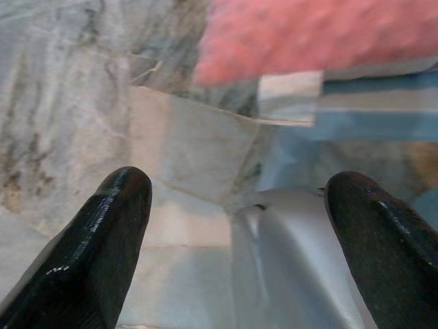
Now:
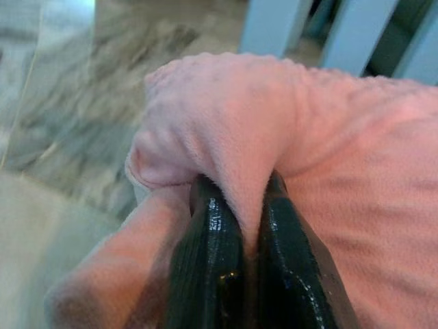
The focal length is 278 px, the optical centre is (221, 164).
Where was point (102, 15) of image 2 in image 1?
out of view
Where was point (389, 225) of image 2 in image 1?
out of view
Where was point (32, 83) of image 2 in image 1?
[131, 20]
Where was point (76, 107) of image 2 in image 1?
[168, 30]
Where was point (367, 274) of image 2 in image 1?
out of view
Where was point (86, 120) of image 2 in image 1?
[178, 38]
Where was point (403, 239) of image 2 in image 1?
out of view
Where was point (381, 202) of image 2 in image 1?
out of view
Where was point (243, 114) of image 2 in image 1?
out of view
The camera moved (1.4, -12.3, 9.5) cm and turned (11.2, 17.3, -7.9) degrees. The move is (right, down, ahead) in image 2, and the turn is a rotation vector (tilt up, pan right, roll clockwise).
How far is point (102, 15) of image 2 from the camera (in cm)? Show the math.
In image 1: out of view, so can't triangulate
Depth by eye ~ 102.4 cm
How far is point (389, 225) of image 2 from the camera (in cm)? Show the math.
In image 1: out of view, so can't triangulate
Depth by eye ~ 8.8 cm
